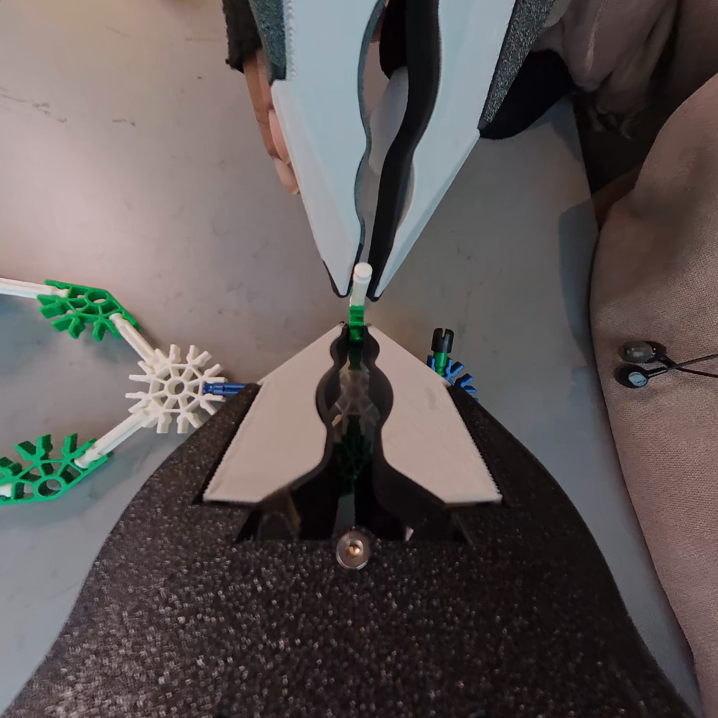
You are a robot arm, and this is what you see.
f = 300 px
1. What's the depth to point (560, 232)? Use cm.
21 cm, roughly.
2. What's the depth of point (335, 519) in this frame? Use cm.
Somewhere near 14 cm.
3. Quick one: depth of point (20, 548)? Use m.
0.11 m from the camera.
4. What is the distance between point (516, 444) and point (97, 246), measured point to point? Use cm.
Just about 20 cm.
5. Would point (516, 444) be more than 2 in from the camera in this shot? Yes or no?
yes
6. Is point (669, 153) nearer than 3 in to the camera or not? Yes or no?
no
